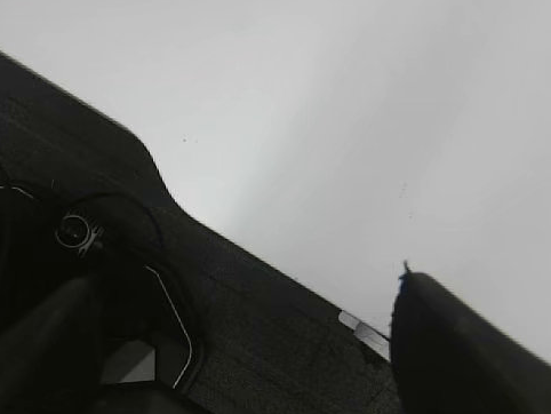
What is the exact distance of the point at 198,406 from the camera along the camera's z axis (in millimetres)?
294

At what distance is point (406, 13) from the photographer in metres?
0.331

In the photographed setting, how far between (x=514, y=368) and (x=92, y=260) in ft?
2.711

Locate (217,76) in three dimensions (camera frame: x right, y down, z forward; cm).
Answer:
(-3.4, -7.6, 32.6)

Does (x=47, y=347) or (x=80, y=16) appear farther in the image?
(x=80, y=16)

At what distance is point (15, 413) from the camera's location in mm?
78

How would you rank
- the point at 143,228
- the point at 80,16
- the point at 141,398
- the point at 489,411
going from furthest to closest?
the point at 143,228 > the point at 80,16 > the point at 141,398 > the point at 489,411

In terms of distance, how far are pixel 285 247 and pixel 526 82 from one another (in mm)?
166

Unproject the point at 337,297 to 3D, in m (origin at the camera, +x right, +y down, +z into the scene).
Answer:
(0.034, 0.050, 0.313)

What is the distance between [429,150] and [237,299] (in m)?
0.661

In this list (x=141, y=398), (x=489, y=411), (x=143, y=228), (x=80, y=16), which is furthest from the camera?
(x=143, y=228)

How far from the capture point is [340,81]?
326 mm

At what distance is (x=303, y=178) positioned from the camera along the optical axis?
31.9 cm

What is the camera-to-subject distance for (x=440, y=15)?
331 mm

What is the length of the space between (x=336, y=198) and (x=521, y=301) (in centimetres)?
11.4

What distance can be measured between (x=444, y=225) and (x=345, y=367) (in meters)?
0.665

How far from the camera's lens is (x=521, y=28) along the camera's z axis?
1.084 feet

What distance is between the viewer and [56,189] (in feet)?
3.127

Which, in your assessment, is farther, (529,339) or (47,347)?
(529,339)

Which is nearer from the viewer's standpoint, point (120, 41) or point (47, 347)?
point (47, 347)

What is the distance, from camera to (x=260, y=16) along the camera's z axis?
1.082ft

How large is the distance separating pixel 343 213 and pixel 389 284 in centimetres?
4.6

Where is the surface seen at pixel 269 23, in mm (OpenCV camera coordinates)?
(-4, -108, 329)
